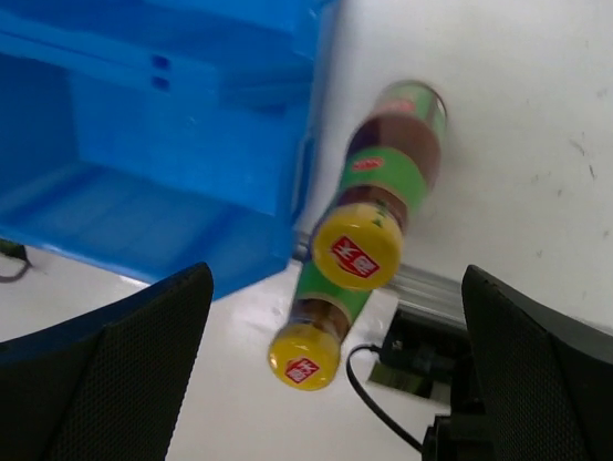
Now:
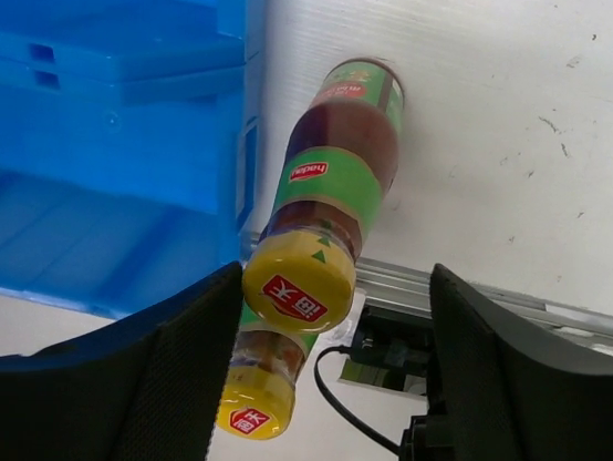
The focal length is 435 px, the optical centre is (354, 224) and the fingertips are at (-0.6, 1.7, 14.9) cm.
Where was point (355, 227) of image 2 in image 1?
[404, 211]
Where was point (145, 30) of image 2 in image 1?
[236, 48]
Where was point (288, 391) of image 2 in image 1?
[335, 349]
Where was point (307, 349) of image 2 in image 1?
[352, 320]
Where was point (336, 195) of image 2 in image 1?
[390, 183]
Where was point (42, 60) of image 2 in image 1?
[159, 68]
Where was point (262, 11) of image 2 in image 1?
[329, 37]
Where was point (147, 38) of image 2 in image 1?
[239, 54]
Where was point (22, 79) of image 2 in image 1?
[141, 82]
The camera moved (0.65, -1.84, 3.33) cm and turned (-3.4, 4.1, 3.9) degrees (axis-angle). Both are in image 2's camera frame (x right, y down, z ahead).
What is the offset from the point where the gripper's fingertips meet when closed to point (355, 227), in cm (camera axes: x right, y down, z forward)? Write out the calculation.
Same point in image 1: (404, 211)
Lens distortion: small
With the camera's turn undone = (404, 211) rotated by (3.4, -4.1, -3.9) degrees = (371, 183)
Parallax in y = 183 − 227 = -44 px
Pixels from centre = 183 − 224 = -41 px
Depth = (focal length × move down − pixels from centre × move ahead) ÷ parallax = (435 × (-1.84) − (-41) × 3.33) ÷ (-44) = (-800.4 − (-136.53)) ÷ (-44) = -663.87 ÷ (-44) = 15.1 cm
Right of the camera = (x − centre x) × depth ÷ focal length = (355 − 354) × 15.1 ÷ 435 = 0.0 cm
Down from the camera = (y − centre y) × depth ÷ focal length = (227 − 224) × 15.1 ÷ 435 = 0.1 cm
From the fingertips = (right, down, depth) − fingertips = (0.0, 0.1, 15.1) − (-0.6, 1.7, 14.9) = (0.6, -1.6, 0.2) cm
Between the fingers? maybe
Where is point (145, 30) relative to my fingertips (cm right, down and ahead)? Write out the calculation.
Same point in image 1: (236, 48)
Lens distortion: small
With the camera's turn undone = (236, 48) rotated by (3.4, -4.1, -3.9) degrees = (185, 23)
Parallax in x = 185 − 145 = 40 px
Pixels from centre = 185 − 354 = -169 px
Depth = (focal length × move right − pixels from centre × move ahead) ÷ parallax = (435 × 0.65 − (-169) × 3.33) ÷ 40 = (282.75 − (-562.77)) ÷ 40 = 845.52 ÷ 40 = 21.1 cm
Right of the camera ≈ -10.3 cm
Down from the camera ≈ -9.5 cm
From the fingertips = (right, down, depth) − fingertips = (-10.3, -9.5, 21.1) − (-0.6, 1.7, 14.9) = (-9.7, -11.2, 6.2) cm
Between the fingers? no
